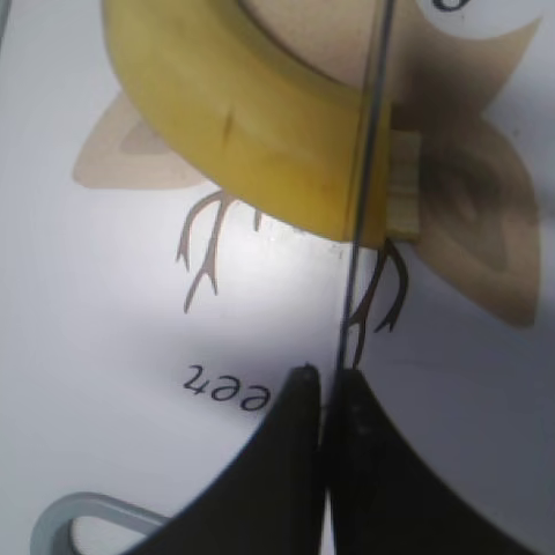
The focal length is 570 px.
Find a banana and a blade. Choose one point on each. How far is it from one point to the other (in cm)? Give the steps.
Banana: pixel (254, 127), depth ≈ 12.7 cm
Blade: pixel (360, 231), depth ≈ 13.9 cm
Difference across the image ≈ 3.3 cm
Depth difference = 13.9 − 12.7 = 1.2 cm
Distance = √(difference across the image² + depth difference²) = √(3.3² + 1.2²) = 3.5 cm
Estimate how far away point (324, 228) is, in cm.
13.9
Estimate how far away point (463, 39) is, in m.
0.149
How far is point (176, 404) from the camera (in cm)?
16.7
